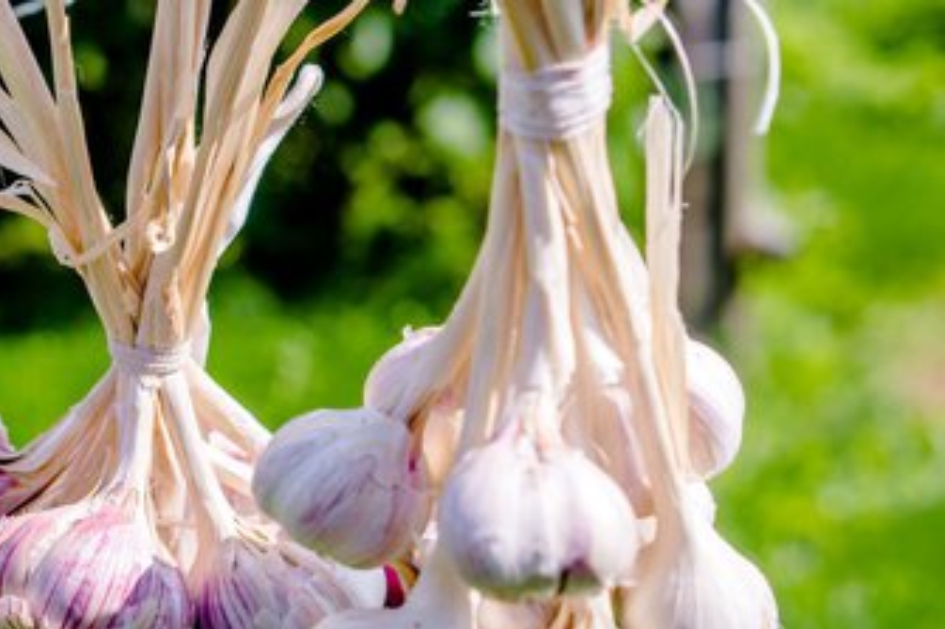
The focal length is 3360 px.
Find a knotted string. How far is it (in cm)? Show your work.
Position in the image: (557, 97)
Opposite edges: (500, 117), (610, 83)
Apparent span = sqrt((610 - 500)^2 + (117 - 83)^2) = 115 px
Physical span: about 2.8 cm
Distance = focal length * physical span / apparent span = 3360 * 2.8 / 115 = 81.8 cm
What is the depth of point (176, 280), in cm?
90.5
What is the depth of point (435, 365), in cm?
84.1
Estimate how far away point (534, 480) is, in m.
0.791
